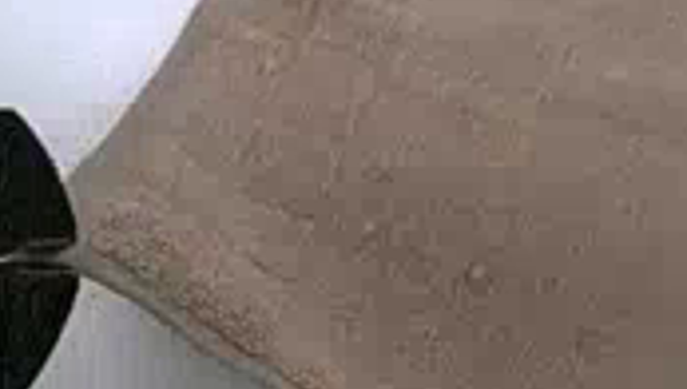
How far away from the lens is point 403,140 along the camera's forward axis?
29.2 centimetres

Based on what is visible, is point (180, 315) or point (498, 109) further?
point (498, 109)

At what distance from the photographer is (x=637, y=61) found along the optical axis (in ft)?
1.04

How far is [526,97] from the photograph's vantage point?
306mm

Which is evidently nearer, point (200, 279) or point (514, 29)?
point (200, 279)

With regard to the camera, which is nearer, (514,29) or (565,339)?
(565,339)

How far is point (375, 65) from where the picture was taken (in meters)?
0.31

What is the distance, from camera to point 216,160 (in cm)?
28.8

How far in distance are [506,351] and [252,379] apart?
0.260 ft

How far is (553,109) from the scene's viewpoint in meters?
0.30

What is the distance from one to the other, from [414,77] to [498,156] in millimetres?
41

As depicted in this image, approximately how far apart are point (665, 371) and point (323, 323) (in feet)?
0.36

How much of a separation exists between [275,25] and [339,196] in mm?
71

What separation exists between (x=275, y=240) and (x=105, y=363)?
0.07 meters

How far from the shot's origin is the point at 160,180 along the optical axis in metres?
0.28

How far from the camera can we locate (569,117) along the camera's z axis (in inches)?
11.96

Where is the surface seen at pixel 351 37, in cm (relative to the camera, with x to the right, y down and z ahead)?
(0.3, -5.5, 31.2)

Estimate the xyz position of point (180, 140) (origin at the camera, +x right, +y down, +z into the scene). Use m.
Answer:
(-0.054, -0.017, 0.291)

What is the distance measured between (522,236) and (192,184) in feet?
0.36

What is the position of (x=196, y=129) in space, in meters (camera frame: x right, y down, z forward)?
(-0.049, -0.021, 0.293)

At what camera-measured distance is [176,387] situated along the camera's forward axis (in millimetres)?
254
